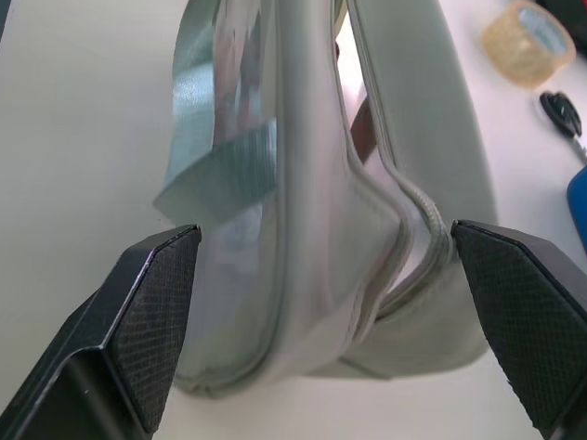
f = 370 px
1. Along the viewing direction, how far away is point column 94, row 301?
2.4 in
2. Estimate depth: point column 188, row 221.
5.2 in
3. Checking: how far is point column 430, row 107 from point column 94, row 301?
4.3 in
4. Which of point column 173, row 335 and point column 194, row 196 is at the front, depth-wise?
point column 173, row 335
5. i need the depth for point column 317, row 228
3.4 in
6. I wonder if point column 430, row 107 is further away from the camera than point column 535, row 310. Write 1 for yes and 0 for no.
1
